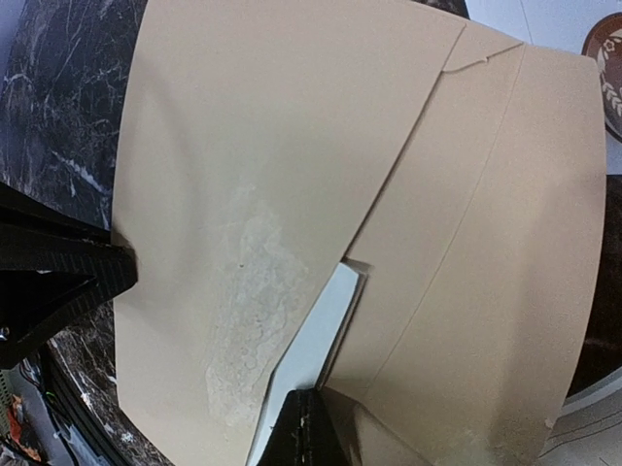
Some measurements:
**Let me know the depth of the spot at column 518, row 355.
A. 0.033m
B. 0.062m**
B

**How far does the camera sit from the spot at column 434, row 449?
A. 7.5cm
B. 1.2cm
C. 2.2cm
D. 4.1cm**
A

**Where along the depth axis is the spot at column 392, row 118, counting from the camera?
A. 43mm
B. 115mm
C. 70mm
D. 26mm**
C

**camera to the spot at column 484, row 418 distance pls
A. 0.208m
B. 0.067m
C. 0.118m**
B

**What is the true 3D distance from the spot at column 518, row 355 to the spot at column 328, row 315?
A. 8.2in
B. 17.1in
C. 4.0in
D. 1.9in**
D

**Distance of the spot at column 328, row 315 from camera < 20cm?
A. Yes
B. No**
A

